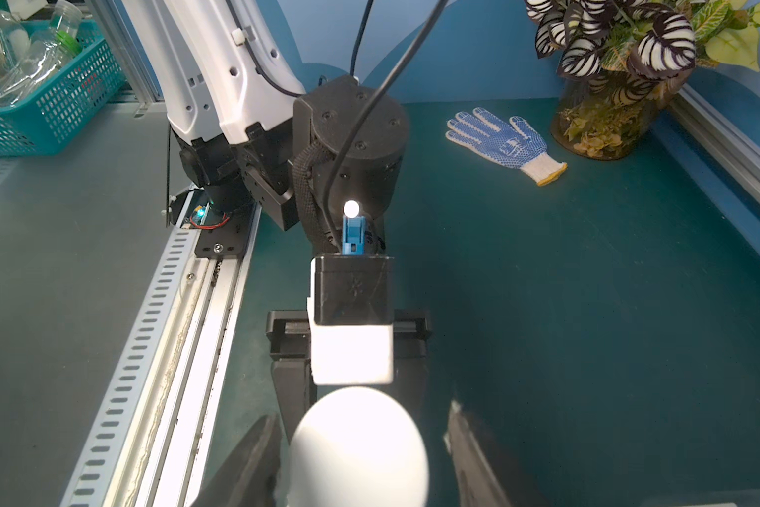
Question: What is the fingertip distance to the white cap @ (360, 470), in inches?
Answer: Distance is 0.5 inches.

